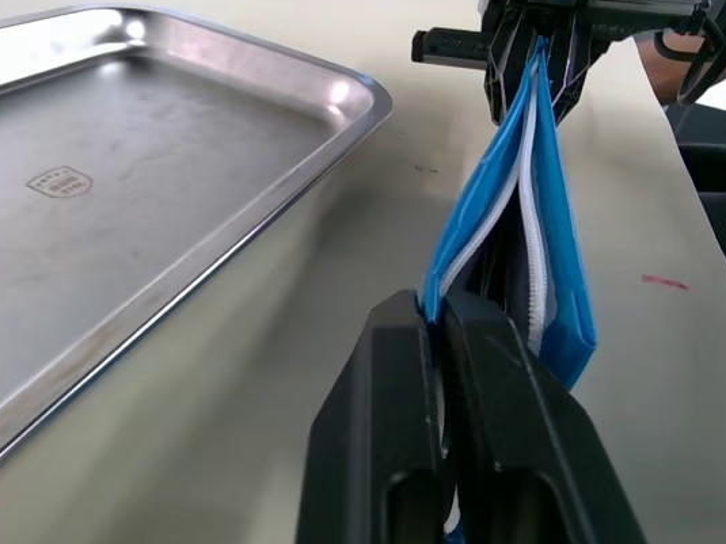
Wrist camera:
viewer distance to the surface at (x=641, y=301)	0.22 m.
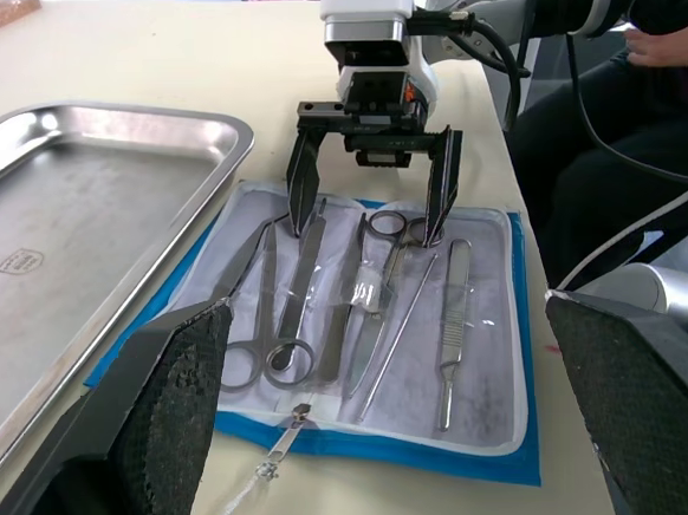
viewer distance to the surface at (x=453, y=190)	0.26 m.
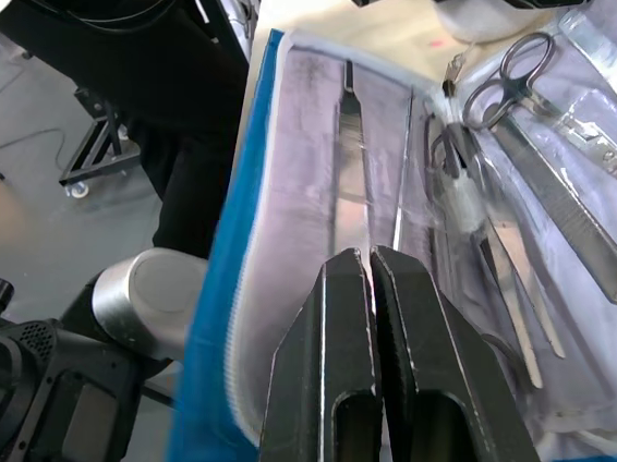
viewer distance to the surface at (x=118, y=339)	0.32 m.
